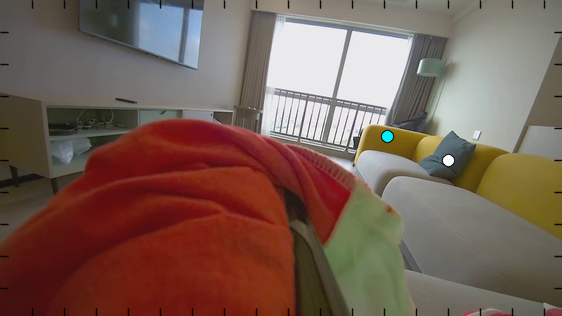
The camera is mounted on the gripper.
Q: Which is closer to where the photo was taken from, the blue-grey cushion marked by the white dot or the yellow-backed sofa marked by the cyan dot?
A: blue-grey cushion
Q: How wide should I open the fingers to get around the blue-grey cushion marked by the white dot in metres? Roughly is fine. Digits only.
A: 0.3
